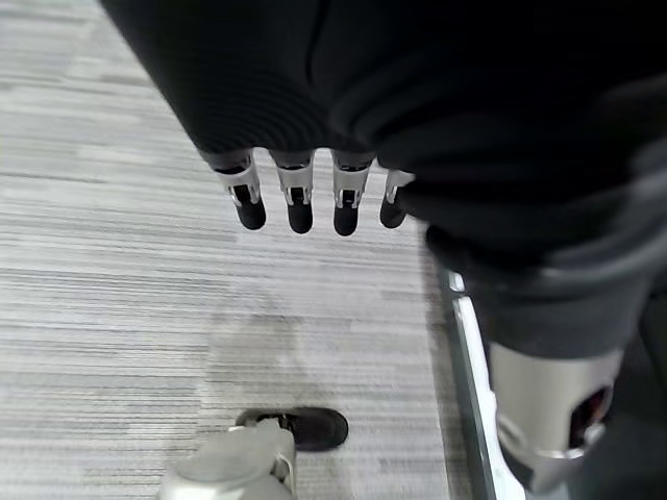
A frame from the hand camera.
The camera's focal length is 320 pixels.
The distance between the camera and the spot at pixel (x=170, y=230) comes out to 663 millimeters.
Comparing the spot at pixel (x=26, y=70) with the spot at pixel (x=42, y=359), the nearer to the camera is the spot at pixel (x=42, y=359).
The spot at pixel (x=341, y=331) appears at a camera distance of 628 millimeters.
